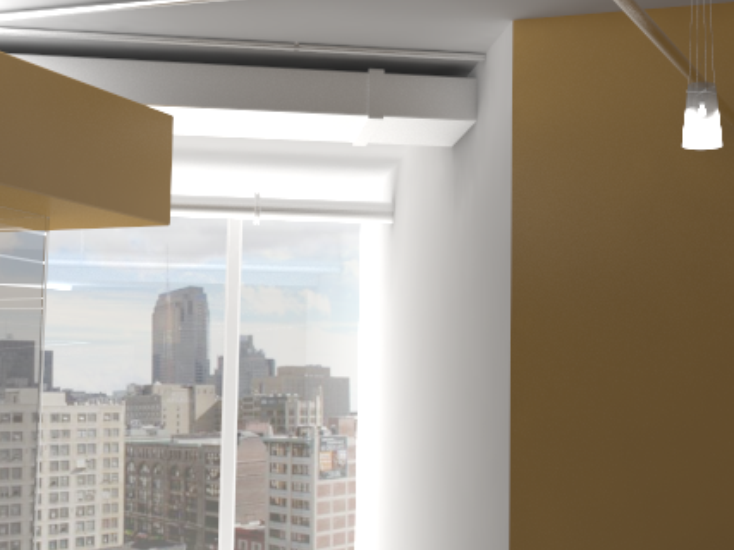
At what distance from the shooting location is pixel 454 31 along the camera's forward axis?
9496 millimetres

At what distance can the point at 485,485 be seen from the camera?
9629mm

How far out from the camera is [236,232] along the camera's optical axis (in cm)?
1693

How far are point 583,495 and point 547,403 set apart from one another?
1.89 ft

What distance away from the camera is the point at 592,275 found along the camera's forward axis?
8833mm

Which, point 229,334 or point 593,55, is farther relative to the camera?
point 229,334

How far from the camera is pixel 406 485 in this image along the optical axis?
1313cm

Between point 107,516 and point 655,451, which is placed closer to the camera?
point 655,451

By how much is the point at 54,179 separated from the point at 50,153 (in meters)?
0.14

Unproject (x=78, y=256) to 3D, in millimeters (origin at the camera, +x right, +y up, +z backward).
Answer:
(-3106, 197, -16761)

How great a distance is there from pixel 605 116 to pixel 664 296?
3.70 feet

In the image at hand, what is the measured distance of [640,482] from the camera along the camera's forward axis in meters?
8.60

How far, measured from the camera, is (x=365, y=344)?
1654 cm

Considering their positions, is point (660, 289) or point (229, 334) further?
point (229, 334)

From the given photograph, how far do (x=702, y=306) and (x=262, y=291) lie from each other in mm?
8927

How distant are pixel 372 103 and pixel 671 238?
248 cm

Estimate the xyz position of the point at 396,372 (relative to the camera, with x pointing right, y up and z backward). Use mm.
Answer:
(273, -889, -13992)

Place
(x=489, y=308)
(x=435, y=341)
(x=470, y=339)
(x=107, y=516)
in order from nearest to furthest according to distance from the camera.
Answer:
(x=489, y=308) < (x=470, y=339) < (x=435, y=341) < (x=107, y=516)

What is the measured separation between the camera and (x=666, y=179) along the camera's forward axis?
343 inches

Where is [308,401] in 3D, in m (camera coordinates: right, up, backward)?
(-0.63, -1.39, -16.88)

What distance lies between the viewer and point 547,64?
357 inches

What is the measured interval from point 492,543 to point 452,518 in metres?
1.43

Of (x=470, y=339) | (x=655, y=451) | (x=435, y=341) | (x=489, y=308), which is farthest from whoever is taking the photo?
(x=435, y=341)
